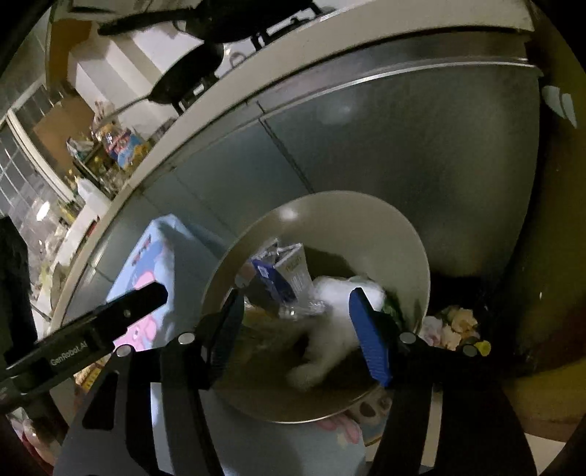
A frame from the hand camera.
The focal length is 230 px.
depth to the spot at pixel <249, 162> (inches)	14.9
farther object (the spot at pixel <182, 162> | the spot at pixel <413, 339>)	spot at pixel <182, 162>
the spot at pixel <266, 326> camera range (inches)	9.4
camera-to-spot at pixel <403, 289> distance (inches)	6.8
